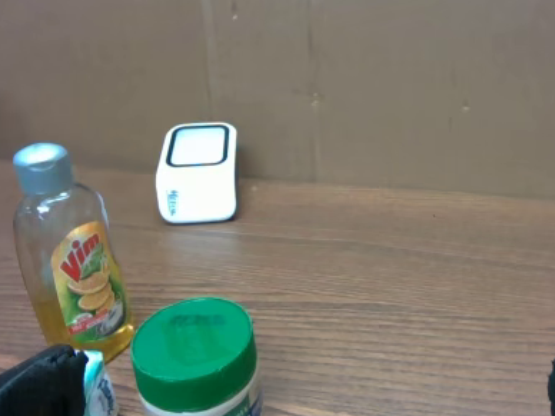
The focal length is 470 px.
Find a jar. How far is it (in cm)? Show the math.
Pixel: (195, 348)
Endpoints: (138, 387), (257, 374)
Size in the image = sqrt((257 - 138)^2 + (387 - 374)^2) = 120 px
Physical size: about 6.1 cm
Depth = focal length * physical size / size in the image = 470 * 6.1 / 120 = 23.9 cm
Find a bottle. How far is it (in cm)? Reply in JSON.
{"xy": [70, 272], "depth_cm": 30.9}
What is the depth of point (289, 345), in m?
0.364
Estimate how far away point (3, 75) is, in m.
0.719
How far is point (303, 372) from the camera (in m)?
0.337
